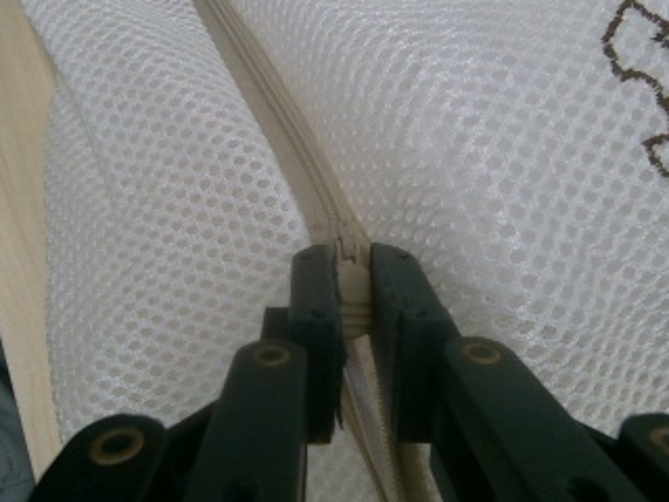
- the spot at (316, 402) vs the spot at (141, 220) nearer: the spot at (316, 402)
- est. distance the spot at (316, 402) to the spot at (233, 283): 3.7 cm
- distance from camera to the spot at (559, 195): 11.3 cm
